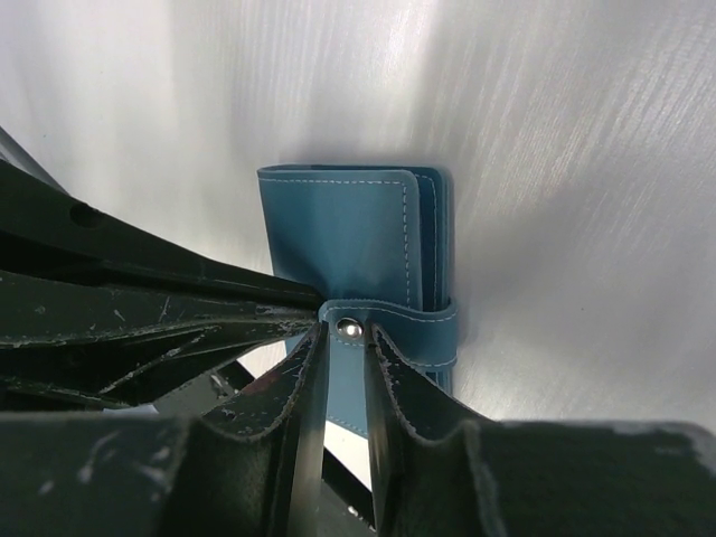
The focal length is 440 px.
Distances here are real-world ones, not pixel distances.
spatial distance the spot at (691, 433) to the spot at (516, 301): 3.8 inches
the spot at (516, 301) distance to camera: 5.1 inches
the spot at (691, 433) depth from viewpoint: 1.3 inches
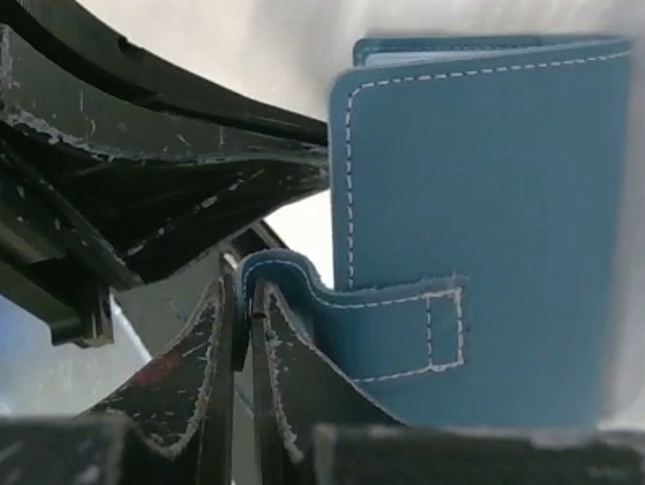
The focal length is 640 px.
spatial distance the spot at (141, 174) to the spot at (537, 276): 4.0 inches
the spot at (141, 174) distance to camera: 6.5 inches
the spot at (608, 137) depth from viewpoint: 5.7 inches
